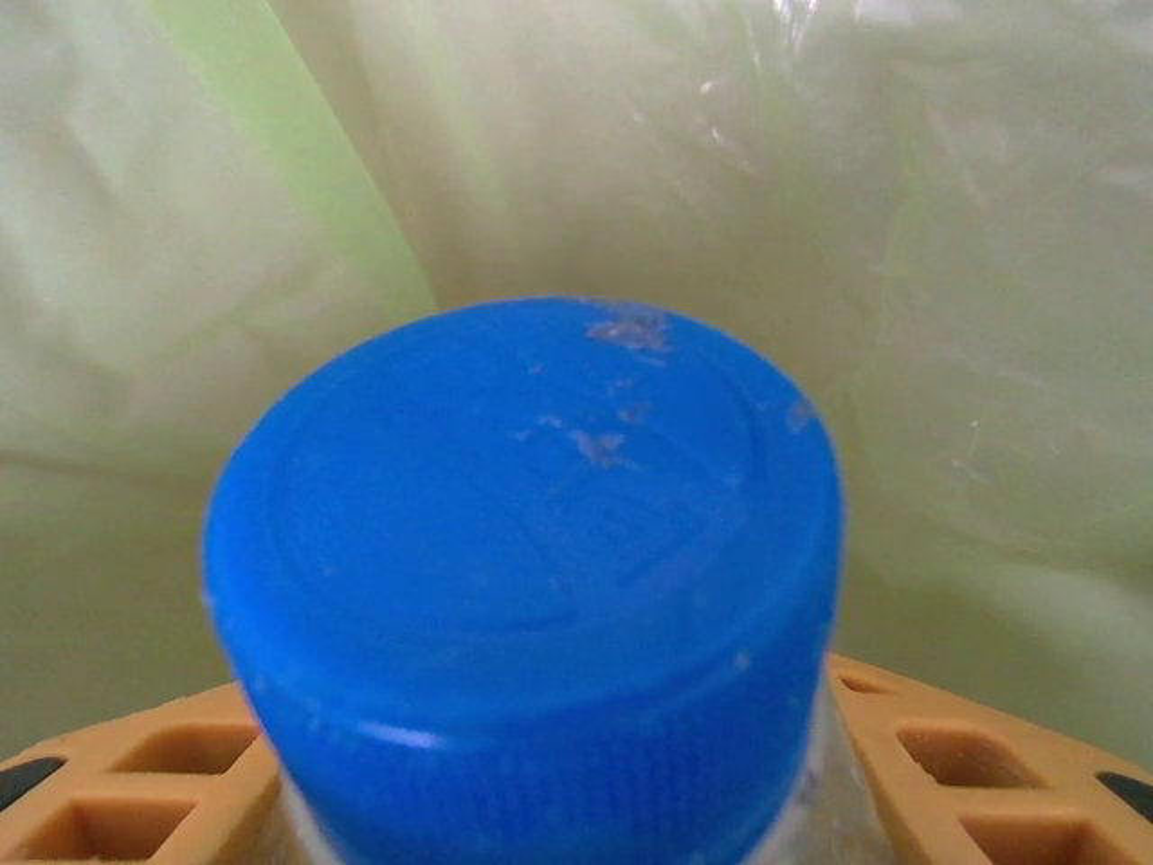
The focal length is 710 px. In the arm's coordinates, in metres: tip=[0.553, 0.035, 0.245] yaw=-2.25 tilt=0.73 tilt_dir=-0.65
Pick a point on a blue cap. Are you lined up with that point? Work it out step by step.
Blue cap: pixel (523, 550)
Where the gripper would land if lowered straight down: (577, 684)
Gap right in the picture ≈ -0.003 m
Gap up in the picture ≈ 0.014 m
Picture right, in the arm's axes = (cos(yaw), sin(yaw)) = (cos(-2.25), sin(-2.25)) = (-0.628, -0.778)
Picture up, in the arm's axes = (-sin(yaw), cos(yaw)) = (0.778, -0.628)
Move = gap right × picture right + gap up × picture up = -0.003 × (-0.628, -0.778) + 0.014 × (0.778, -0.628) = (0.013, -0.006) m
Target = tip + move = (0.553, 0.035) + (0.013, -0.006) = (0.566, 0.029) m
Distance to move = √(0.013² + (-0.006)²) = 0.014 m
Lined up (within 0.02 m)? 0.014 < 0.02, so yes
